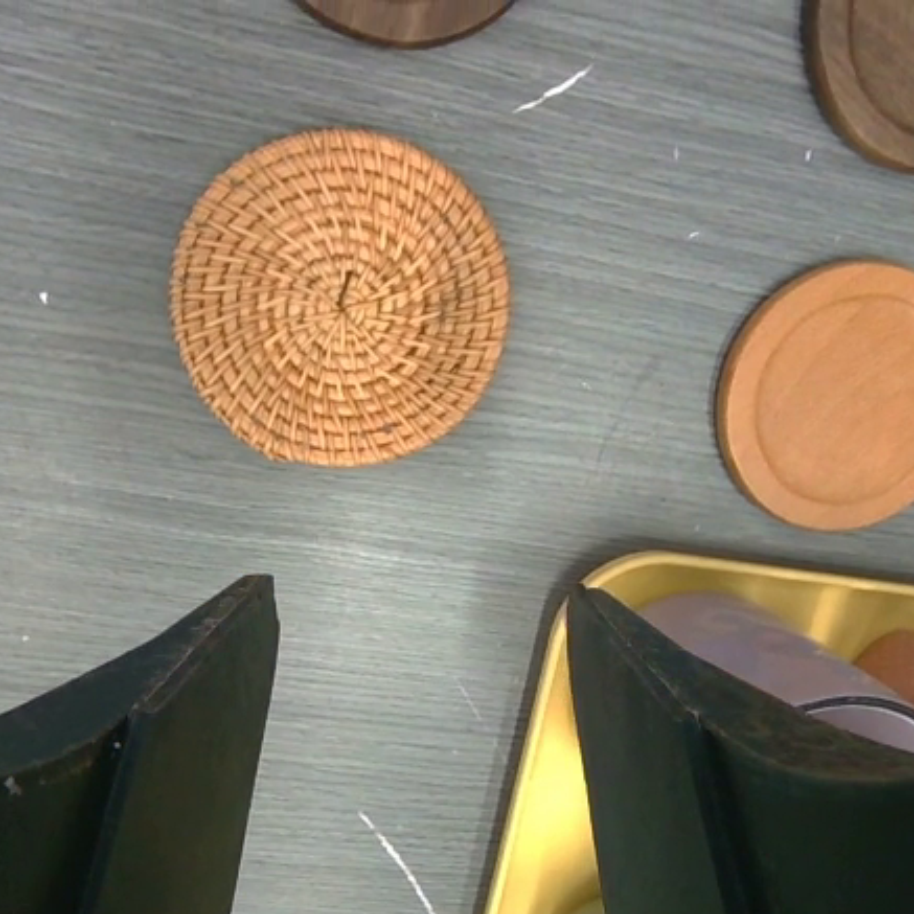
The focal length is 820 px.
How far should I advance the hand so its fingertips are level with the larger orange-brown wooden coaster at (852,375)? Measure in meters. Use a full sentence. In the pointing direction, the distance still to close between the jaws and the larger orange-brown wooden coaster at (852,375) is 0.12 m.
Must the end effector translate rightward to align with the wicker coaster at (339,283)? no
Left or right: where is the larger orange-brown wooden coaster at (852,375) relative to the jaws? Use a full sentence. Aligning the TCP with the larger orange-brown wooden coaster at (852,375) requires a shift to the right.
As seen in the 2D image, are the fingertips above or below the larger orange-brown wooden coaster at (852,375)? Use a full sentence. The fingertips appear below the larger orange-brown wooden coaster at (852,375) in the 2D image.
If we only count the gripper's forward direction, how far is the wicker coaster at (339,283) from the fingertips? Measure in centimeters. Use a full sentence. The remaining forward travel before the fingers are even with the wicker coaster at (339,283) is 12 cm.
